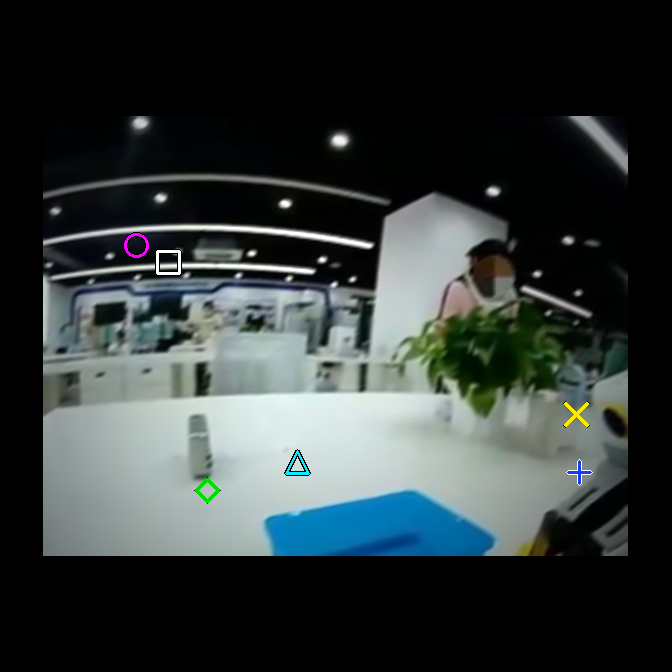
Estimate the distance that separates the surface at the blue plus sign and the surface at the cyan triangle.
0.544 metres
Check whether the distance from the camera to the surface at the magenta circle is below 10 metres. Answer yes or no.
yes
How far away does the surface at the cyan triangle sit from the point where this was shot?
0.559 metres
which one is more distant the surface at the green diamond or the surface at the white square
the surface at the white square
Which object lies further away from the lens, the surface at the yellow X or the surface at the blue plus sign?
the surface at the yellow X
